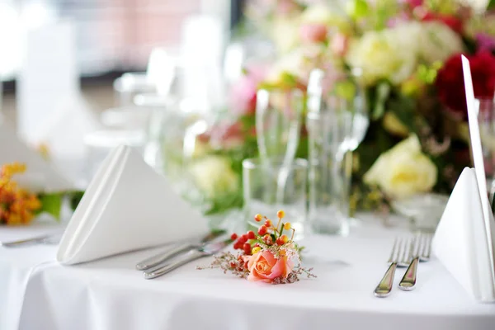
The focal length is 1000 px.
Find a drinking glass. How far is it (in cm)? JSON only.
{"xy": [333, 145], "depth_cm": 125.1}
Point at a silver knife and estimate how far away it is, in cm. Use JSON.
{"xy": [176, 252], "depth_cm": 109.2}
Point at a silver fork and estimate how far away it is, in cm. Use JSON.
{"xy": [391, 271], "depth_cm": 103.9}
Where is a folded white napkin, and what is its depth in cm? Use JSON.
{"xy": [126, 212], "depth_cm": 110.4}
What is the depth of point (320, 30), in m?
1.450
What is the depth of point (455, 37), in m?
1.421
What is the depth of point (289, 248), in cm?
100.4
